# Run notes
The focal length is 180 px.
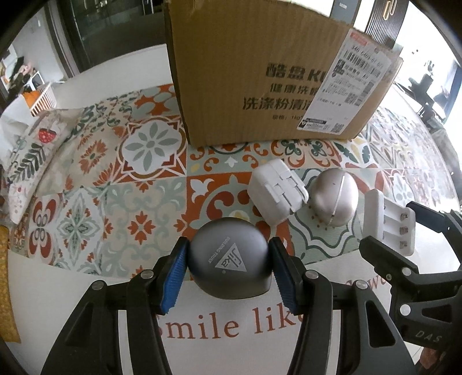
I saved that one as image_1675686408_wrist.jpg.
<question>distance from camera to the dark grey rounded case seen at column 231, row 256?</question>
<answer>approximately 0.100 m</answer>
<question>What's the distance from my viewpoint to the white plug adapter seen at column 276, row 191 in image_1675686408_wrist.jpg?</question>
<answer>approximately 0.124 m</answer>
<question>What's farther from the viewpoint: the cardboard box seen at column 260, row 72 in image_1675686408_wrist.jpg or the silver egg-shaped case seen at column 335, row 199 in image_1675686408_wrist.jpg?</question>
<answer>the silver egg-shaped case</answer>
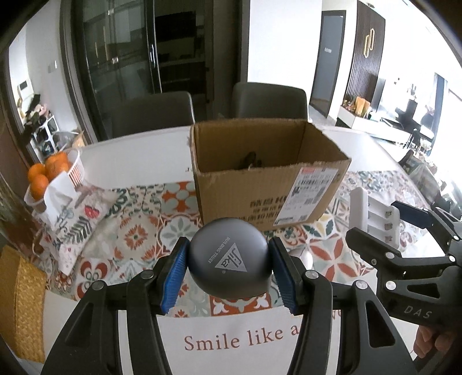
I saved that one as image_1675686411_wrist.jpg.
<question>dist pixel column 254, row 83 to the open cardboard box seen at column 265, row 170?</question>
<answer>approximately 0.718 m</answer>
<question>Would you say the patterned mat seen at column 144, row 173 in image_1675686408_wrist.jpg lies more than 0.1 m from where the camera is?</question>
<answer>yes</answer>
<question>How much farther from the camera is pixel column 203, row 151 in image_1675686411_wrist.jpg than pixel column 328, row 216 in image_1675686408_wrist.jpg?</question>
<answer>0.189 m</answer>
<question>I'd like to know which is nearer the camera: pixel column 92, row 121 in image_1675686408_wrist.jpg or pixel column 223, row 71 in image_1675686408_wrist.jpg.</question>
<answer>pixel column 223, row 71 in image_1675686408_wrist.jpg</answer>
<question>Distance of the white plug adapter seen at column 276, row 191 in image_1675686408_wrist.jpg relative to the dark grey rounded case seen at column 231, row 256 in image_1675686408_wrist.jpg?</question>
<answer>approximately 0.056 m</answer>
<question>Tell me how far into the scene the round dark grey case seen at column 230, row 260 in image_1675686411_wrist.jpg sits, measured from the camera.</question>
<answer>approximately 0.100 m</answer>
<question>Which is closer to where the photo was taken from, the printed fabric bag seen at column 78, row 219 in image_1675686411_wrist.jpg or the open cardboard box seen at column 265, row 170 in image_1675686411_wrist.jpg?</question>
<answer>the open cardboard box</answer>
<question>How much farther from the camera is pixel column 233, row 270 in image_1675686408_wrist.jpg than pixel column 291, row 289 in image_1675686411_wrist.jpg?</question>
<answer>0.030 m</answer>
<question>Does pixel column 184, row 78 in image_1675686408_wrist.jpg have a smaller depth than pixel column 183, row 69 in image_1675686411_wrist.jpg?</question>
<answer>yes</answer>
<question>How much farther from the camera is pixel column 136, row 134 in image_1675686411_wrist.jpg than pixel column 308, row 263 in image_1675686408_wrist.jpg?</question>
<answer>0.445 m</answer>
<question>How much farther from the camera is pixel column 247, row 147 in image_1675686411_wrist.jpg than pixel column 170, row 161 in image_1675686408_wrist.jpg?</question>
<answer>0.160 m</answer>
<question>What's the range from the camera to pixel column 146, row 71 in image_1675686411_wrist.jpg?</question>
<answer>approximately 1.094 m</answer>
